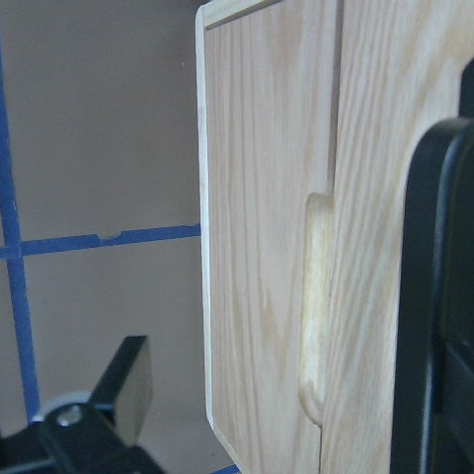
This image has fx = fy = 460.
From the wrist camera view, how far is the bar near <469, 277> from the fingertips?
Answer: approx 2.5 inches
